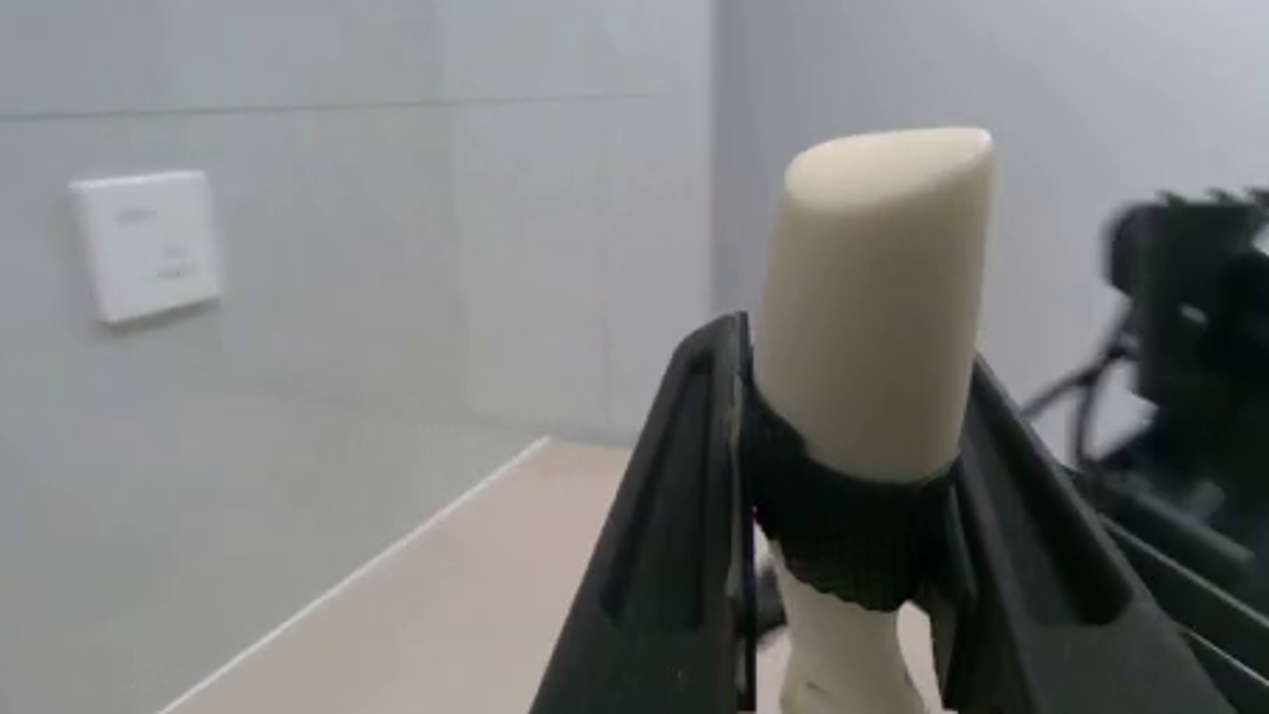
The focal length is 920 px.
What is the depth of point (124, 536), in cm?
59.8
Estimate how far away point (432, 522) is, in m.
0.96
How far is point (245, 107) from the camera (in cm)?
64.4
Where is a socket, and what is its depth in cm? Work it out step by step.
Location: (147, 247)
Opposite edges: (137, 176), (167, 312)
Apparent size = sqrt((167 - 137)**2 + (312 - 176)**2) = 139 px
True size ~ 8.8 cm
Depth = focal length * true size / apparent size = 920 * 8.8 / 139 = 58.2 cm
